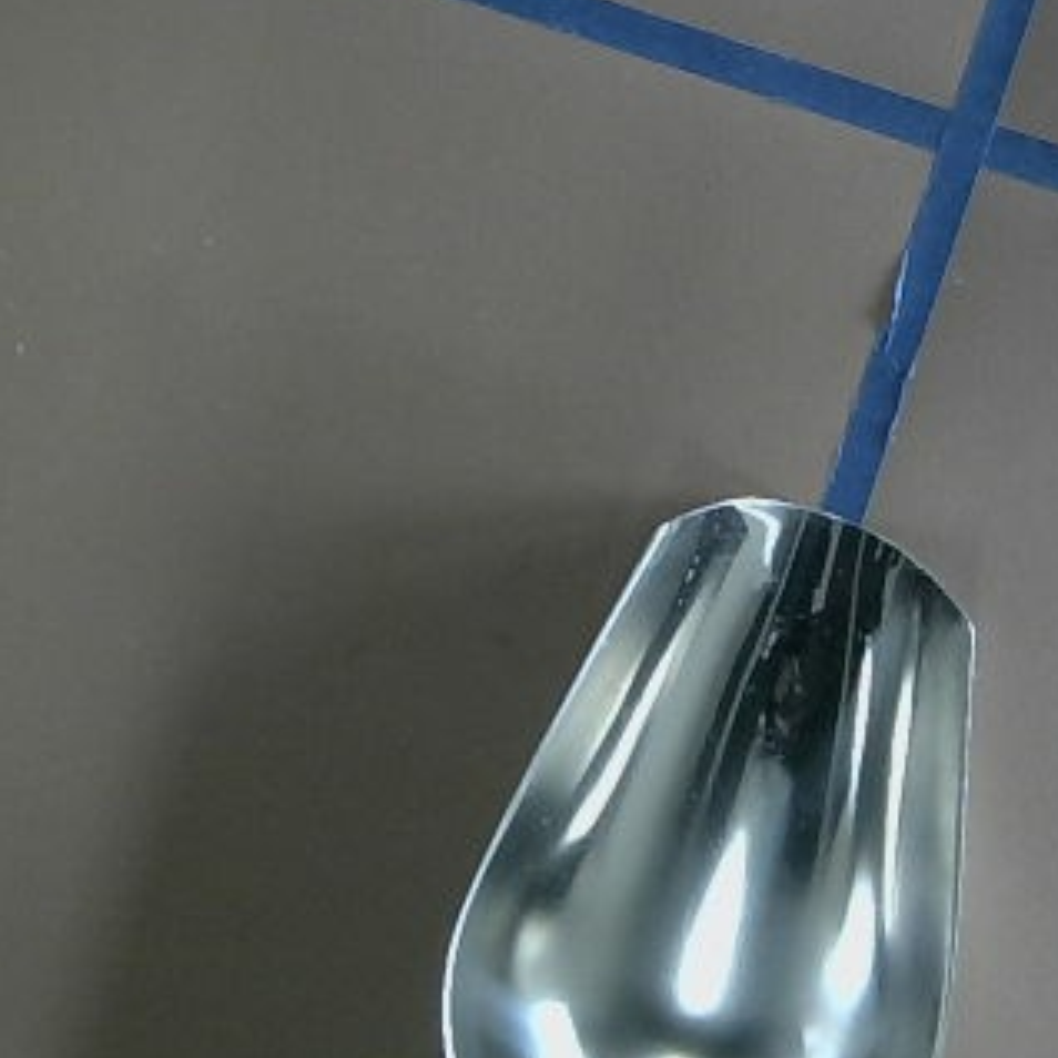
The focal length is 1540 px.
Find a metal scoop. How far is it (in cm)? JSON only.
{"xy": [700, 969], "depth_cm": 31.5}
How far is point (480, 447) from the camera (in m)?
0.34
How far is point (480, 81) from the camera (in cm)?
34.5
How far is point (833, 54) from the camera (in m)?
0.34
